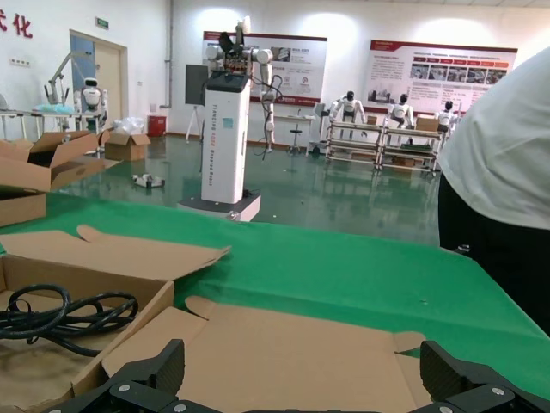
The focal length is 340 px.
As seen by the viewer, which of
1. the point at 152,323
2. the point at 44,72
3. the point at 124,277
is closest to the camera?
the point at 152,323

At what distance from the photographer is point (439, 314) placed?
1.662 feet

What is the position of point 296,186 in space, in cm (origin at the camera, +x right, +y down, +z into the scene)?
(28.0, -31.1, 472.9)

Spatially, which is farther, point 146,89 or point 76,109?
point 146,89

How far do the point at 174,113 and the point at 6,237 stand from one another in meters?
7.40

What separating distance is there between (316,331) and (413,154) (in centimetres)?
641.3

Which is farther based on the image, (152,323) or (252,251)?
(252,251)

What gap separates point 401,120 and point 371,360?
6544mm

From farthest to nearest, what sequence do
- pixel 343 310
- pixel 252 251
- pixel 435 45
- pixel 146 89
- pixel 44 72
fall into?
pixel 146 89 > pixel 435 45 > pixel 44 72 > pixel 252 251 > pixel 343 310

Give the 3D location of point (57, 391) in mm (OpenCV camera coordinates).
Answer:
(-206, 172, 312)

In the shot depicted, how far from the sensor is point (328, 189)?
15.391 feet

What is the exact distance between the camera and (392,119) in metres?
6.35

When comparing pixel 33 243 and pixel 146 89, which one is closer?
pixel 33 243

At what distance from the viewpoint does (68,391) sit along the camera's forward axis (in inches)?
9.97

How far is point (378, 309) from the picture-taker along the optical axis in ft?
1.66

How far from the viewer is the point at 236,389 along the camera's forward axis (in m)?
0.33

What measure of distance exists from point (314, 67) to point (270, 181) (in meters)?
3.06

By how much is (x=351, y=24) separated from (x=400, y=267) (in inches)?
266.49

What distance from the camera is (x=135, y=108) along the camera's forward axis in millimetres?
6649

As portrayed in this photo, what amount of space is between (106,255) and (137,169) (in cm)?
464.1

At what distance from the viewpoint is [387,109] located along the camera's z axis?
650.4 cm

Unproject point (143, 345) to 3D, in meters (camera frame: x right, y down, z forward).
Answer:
(-0.129, 0.133, 0.325)

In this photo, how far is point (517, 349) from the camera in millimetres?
443
